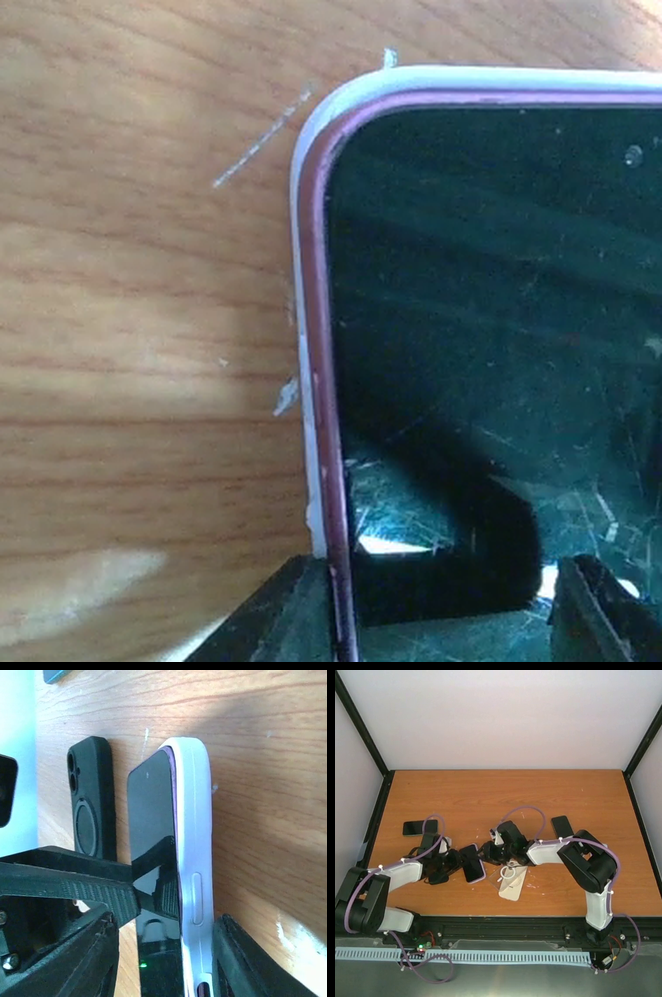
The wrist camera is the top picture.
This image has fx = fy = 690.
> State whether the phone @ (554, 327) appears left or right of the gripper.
Right for the phone @ (554, 327).
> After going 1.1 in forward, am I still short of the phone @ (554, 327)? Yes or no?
No.
